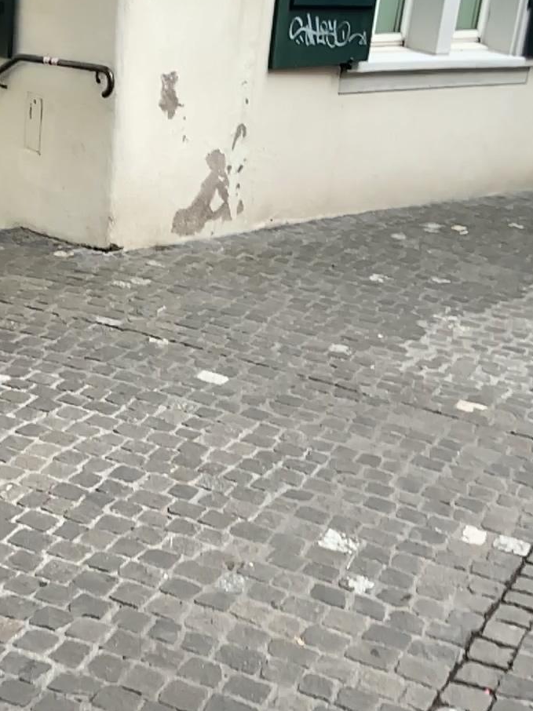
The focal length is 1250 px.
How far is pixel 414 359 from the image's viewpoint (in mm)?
5034

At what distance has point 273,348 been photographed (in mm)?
4922

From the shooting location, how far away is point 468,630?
313cm

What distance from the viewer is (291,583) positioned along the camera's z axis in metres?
3.24

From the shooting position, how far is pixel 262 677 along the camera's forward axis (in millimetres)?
2785

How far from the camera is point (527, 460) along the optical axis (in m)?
4.28

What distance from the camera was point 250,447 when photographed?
4.02m

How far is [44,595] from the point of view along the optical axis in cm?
299

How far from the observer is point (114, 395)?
4251mm
